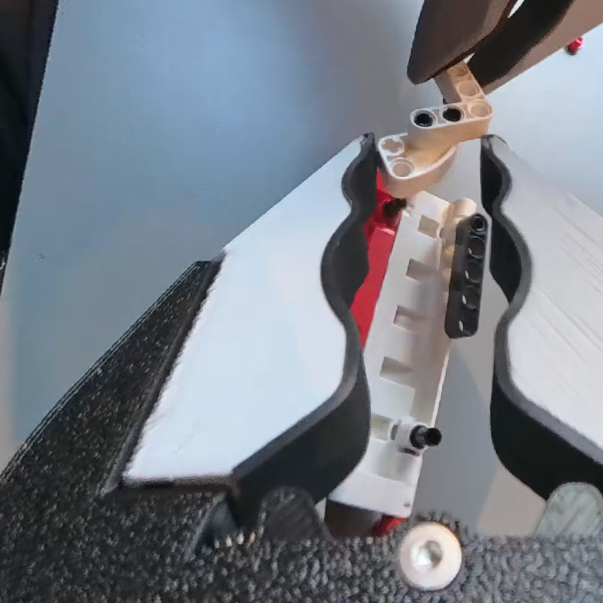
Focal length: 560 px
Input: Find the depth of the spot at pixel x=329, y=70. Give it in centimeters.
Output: 19.2 centimeters.
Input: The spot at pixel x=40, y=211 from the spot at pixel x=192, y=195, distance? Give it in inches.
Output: 1.5 inches.
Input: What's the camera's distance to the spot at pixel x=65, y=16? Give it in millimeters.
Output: 178 millimeters.
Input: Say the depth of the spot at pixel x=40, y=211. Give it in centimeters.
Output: 16.7 centimeters.
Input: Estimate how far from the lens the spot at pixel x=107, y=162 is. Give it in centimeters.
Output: 17.3 centimeters.
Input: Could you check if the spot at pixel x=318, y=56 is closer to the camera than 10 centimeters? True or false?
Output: False.
